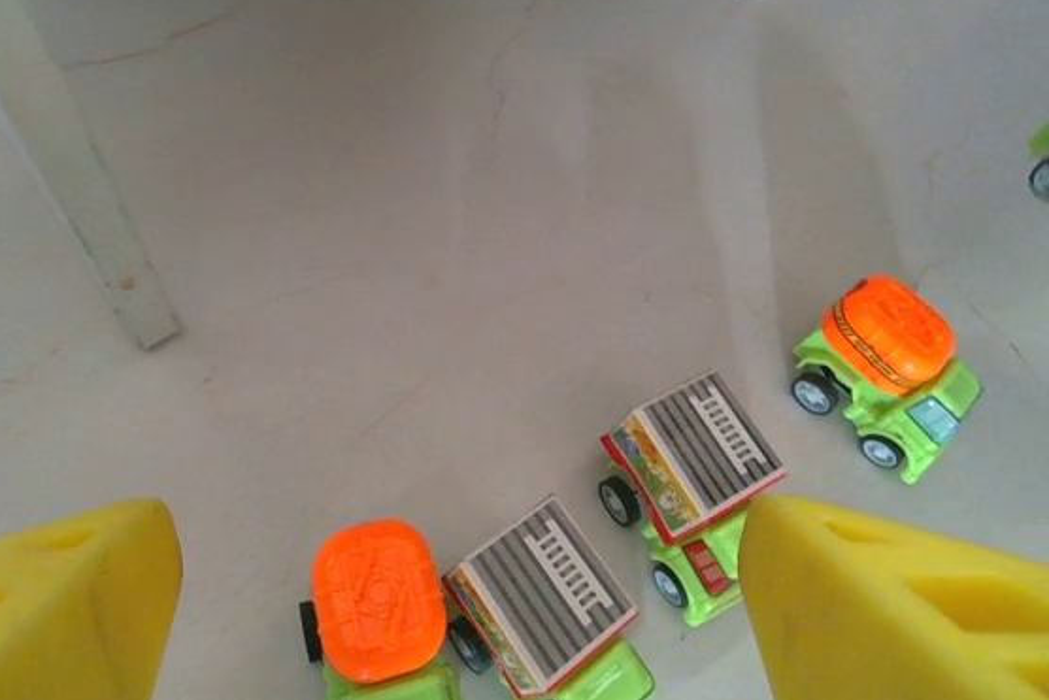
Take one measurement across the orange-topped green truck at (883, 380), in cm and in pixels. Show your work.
True span ≈ 3.7 cm
Edges: (851, 422), (936, 314)
Span in the image = √((936 - 851)² + (422 - 314)²) = 137 px
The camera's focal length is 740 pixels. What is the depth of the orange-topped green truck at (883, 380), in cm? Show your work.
Distance from the camera = focal length · true span / span in the image = 740 · 3.7 / 137 = 20.0 cm
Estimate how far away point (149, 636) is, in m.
0.09
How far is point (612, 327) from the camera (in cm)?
22.5
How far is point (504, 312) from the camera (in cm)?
22.4
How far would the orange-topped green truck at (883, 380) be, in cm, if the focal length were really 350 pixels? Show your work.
Distance from the camera = focal length · true span / span in the image = 350 · 3.7 / 137 = 9.5 cm
